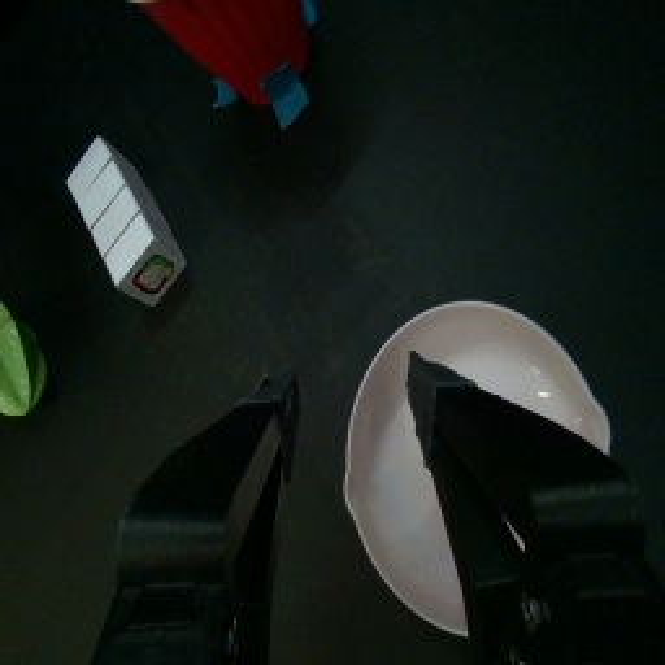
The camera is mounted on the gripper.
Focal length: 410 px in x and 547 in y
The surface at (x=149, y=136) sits 337 mm from the camera.
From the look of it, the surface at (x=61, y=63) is 392 mm from the camera.
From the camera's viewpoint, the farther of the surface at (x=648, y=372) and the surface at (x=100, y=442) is the surface at (x=100, y=442).
